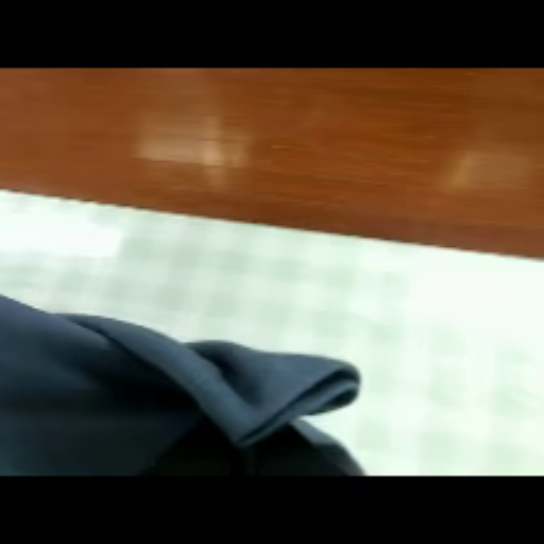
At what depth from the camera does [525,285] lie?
75.0 cm

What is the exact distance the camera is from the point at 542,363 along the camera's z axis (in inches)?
27.40

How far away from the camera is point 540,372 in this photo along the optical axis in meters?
0.690

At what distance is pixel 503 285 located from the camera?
0.752 meters

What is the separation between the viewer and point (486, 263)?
0.771 meters

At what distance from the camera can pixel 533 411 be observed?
668mm

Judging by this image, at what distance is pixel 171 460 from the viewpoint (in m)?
0.138

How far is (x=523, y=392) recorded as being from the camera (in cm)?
68.0

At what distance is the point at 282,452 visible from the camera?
14.3cm
